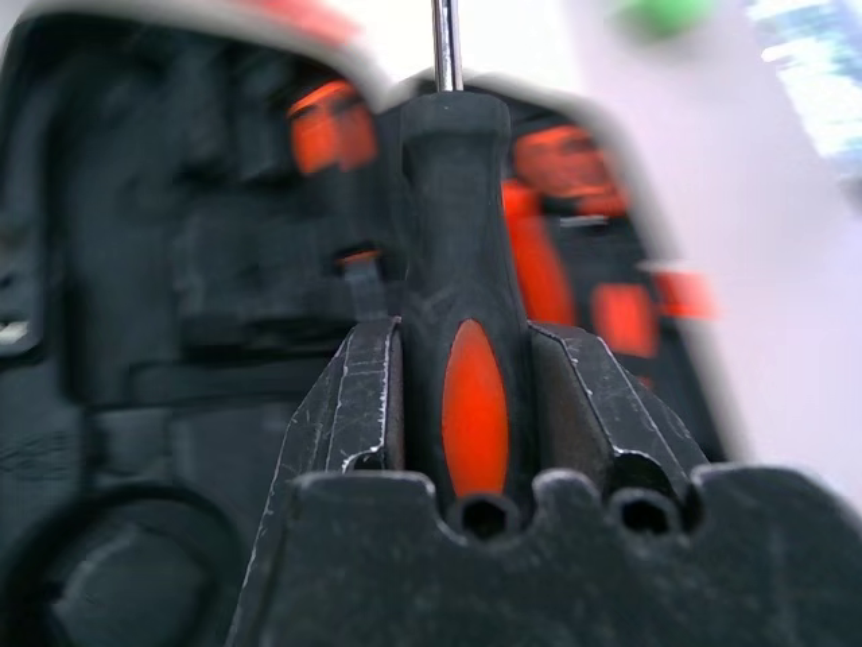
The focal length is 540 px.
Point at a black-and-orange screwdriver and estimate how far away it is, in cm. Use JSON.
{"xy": [468, 384], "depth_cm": 8.6}
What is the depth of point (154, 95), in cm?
21.4
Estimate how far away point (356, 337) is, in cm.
9.1
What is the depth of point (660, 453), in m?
0.061
